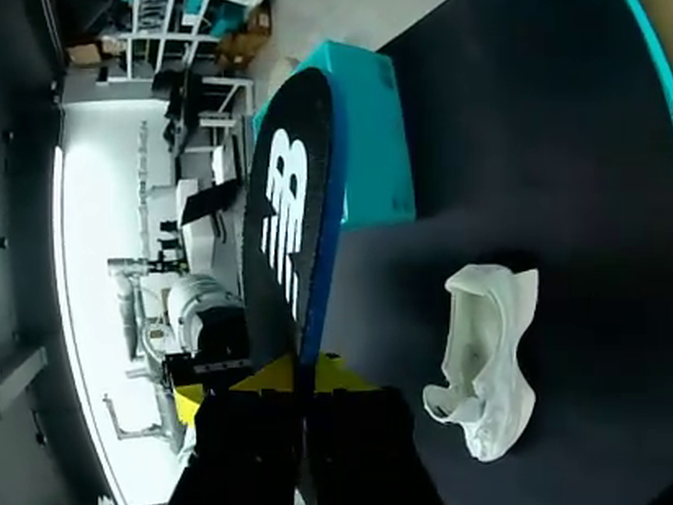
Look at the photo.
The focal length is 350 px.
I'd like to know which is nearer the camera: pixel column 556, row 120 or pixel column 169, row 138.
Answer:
Pixel column 556, row 120
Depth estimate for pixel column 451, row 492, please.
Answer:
Approximately 0.50 metres
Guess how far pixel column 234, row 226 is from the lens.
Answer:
Approximately 1.53 metres
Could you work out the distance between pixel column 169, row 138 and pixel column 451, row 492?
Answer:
Approximately 4.49 metres
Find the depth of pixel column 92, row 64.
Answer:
Approximately 3.40 metres
